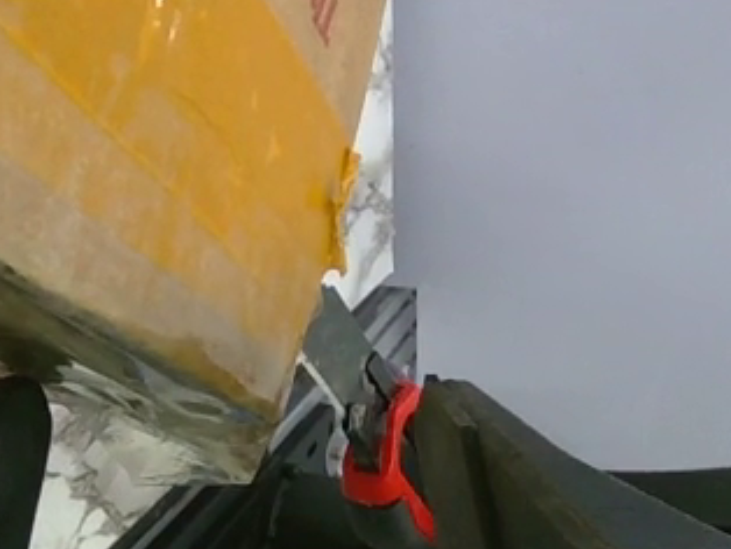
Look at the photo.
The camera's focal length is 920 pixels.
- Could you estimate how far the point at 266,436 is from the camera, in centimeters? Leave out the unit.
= 14.3
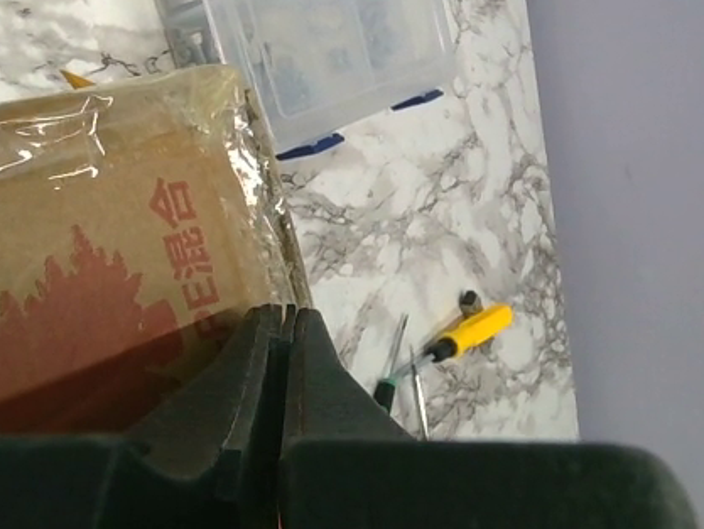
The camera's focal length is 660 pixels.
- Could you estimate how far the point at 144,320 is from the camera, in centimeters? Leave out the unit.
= 12.3
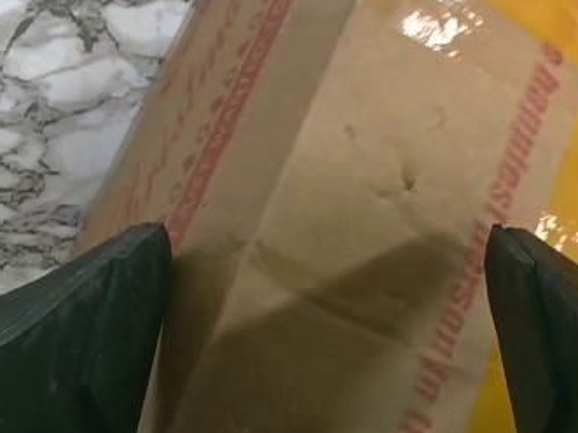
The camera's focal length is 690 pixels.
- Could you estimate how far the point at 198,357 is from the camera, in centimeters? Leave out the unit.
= 13.5
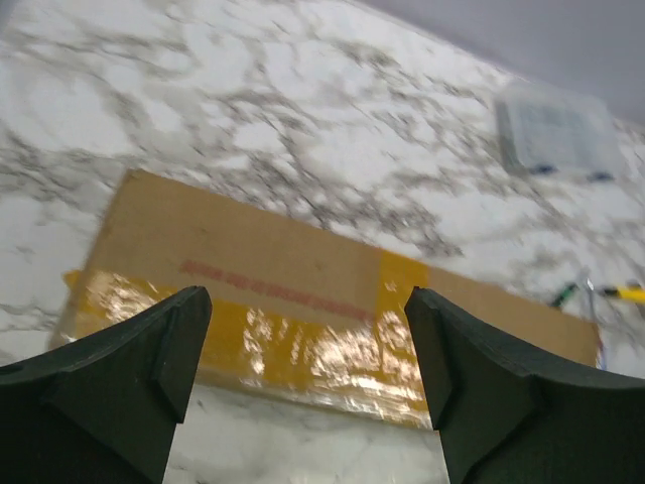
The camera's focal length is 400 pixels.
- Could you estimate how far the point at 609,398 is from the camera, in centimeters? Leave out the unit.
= 4.6
